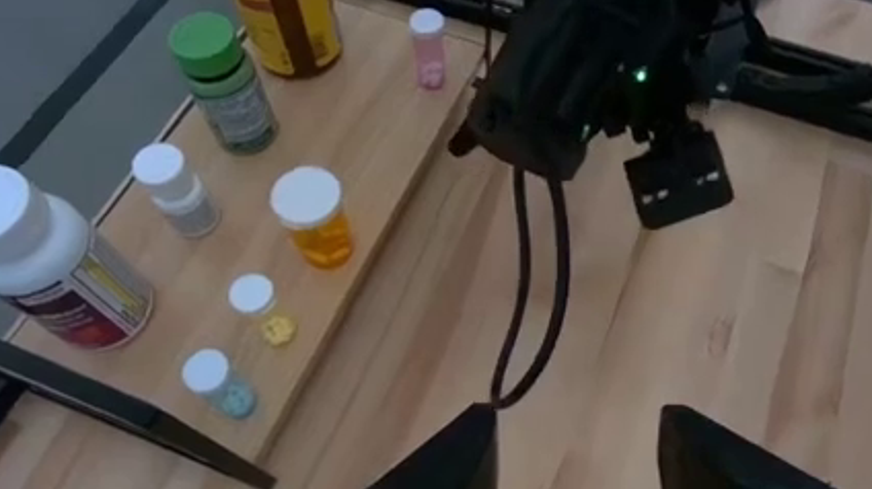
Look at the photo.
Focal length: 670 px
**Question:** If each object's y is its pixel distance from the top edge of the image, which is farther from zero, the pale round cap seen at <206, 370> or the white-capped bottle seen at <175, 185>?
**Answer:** the pale round cap

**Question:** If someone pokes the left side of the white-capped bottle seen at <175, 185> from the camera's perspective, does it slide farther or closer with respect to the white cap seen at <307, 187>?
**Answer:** closer

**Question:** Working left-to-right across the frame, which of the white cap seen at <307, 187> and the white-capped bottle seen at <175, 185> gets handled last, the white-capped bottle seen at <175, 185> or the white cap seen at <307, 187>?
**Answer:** the white cap

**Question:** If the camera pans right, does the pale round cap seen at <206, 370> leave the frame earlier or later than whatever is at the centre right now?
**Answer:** earlier

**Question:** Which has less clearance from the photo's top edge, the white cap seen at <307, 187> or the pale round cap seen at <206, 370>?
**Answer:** the white cap

